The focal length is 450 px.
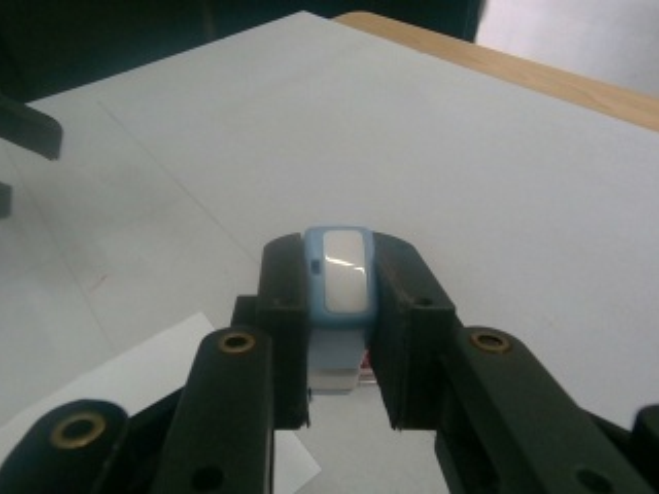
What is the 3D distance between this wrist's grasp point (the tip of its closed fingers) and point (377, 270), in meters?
0.025

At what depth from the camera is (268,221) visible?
29.2cm

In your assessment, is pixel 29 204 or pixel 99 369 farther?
pixel 29 204

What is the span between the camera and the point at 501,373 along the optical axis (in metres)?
0.065

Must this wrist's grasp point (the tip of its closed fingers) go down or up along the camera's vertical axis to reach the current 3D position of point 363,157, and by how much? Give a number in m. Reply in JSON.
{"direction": "up", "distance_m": 0.074}

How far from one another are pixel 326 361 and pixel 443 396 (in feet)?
0.092

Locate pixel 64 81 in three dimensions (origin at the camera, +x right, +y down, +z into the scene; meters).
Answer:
(-0.622, -0.390, 1.000)

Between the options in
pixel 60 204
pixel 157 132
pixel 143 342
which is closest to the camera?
pixel 143 342

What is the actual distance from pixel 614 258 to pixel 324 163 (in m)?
0.191

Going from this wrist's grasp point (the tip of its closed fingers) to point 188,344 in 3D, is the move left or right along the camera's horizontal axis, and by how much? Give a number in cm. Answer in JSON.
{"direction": "left", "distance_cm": 7.3}

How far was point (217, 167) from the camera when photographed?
13.24 inches

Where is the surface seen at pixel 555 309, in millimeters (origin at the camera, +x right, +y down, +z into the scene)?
(114, 32, 237)

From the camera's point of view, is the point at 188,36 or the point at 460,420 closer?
the point at 460,420

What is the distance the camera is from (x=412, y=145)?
0.348 metres

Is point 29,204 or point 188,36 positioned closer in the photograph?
point 29,204

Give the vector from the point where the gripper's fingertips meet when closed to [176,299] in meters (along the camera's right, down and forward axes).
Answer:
(-0.087, 0.023, 0.134)

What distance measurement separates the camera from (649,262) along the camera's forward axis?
257 millimetres

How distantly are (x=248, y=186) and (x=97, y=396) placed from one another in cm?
17.0

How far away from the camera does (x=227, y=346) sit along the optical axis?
68 millimetres

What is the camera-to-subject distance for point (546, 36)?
149.3 cm

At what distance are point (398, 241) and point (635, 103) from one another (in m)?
0.426

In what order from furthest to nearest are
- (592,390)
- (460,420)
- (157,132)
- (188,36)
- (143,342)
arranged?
(188,36) > (157,132) > (143,342) > (592,390) > (460,420)

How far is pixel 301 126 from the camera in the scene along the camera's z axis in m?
0.374

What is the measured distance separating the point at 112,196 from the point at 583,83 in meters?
0.443

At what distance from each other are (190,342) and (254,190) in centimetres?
12.7

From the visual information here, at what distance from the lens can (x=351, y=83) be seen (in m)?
0.425

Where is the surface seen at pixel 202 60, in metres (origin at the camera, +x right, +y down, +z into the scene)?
(-0.138, -0.203, 0.477)
